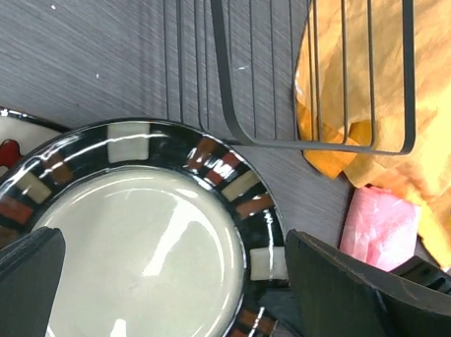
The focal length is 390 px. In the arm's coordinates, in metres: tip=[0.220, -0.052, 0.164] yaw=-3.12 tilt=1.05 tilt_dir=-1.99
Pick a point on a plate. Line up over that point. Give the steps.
Plate: at (142, 266)
Where the gripper would land: (64, 222)
Error right in the picture ≈ 0.054 m
Error up in the picture ≈ -0.033 m
Picture right, in the arm's axes = (cos(yaw), sin(yaw)) = (cos(-3.12), sin(-3.12)) = (-1.000, -0.022)
Picture up, in the arm's axes = (-sin(yaw), cos(yaw)) = (0.022, -1.000)
Move = error right × picture right + error up × picture up = 0.054 × (-1.000, -0.022) + (-0.033) × (0.022, -1.000) = (-0.055, 0.032) m
New position = tip + move = (0.220, -0.052) + (-0.055, 0.032) = (0.165, -0.020) m
Distance to move = √((-0.055)² + 0.032²) = 0.064 m
Already lined up (within 0.02 m)? 0.064 ≥ 0.02, so no
